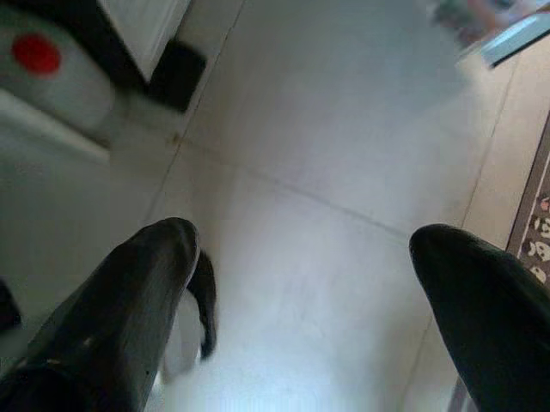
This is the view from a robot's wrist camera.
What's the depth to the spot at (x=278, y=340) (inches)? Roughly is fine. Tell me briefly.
The camera sees the spot at (x=278, y=340) at a depth of 26 in.
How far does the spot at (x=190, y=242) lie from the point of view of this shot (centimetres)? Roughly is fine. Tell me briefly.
The spot at (x=190, y=242) has a depth from the camera of 10 cm.
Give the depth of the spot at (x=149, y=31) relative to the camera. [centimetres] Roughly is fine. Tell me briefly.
The estimated depth of the spot at (x=149, y=31) from the camera is 56 cm.
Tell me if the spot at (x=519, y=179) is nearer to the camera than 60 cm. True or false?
False.
